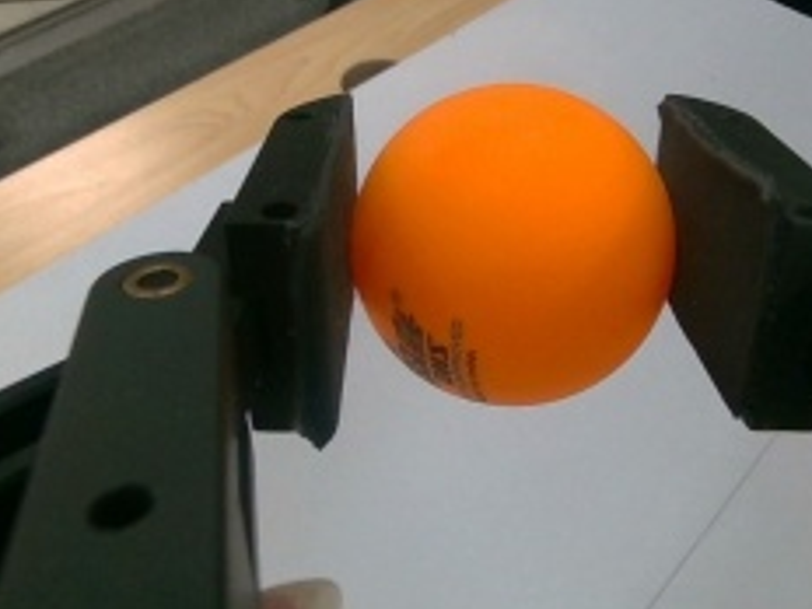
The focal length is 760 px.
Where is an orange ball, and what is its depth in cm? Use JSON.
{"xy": [512, 229], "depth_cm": 9.7}
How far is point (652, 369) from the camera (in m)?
0.34
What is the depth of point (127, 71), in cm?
158.4
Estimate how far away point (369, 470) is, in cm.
30.2
